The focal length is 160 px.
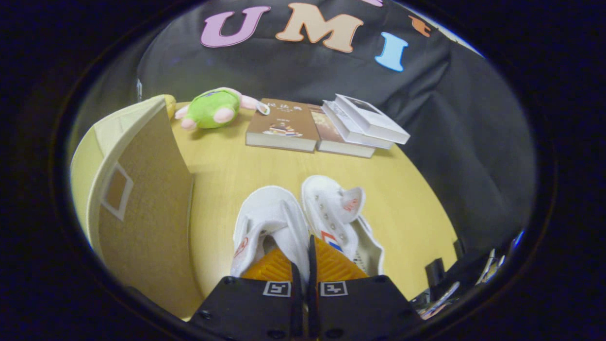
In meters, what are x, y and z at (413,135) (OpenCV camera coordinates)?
(0.714, -0.270, 0.830)

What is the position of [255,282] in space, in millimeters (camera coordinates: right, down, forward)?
(-26, 67, 61)

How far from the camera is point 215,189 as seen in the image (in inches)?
9.71

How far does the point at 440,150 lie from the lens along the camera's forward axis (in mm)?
657

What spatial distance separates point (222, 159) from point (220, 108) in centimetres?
13.0

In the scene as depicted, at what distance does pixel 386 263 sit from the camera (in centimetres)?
20.1

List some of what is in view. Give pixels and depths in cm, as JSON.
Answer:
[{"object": "green plush toy", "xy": [214, 109], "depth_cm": 28.9}]

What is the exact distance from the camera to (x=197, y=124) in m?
0.296

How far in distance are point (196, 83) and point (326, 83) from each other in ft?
2.032

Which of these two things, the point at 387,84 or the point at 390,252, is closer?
the point at 390,252

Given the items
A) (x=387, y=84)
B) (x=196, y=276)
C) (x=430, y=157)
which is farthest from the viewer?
(x=430, y=157)

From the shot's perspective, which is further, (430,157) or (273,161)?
(430,157)

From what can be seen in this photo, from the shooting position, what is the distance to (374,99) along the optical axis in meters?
0.704

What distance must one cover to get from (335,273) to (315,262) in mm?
19

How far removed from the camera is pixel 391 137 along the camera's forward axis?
0.384 m

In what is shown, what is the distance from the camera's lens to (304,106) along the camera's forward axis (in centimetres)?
52.8

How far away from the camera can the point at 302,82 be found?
0.627 meters

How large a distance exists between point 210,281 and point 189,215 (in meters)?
0.122
